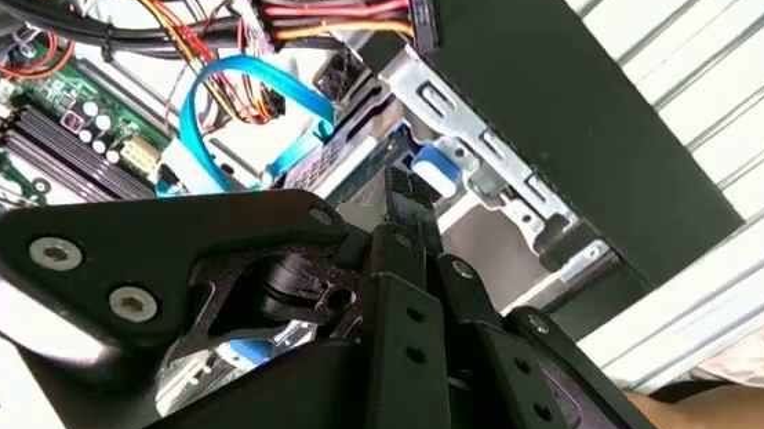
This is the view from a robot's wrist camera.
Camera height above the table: 328 mm
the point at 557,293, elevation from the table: 167 mm
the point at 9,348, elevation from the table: 274 mm
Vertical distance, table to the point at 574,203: 172 mm
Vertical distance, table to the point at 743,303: 0 mm
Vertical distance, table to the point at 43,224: 260 mm
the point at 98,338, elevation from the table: 276 mm
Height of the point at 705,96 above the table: 0 mm
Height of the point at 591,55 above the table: 173 mm
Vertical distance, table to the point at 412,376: 269 mm
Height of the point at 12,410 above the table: 275 mm
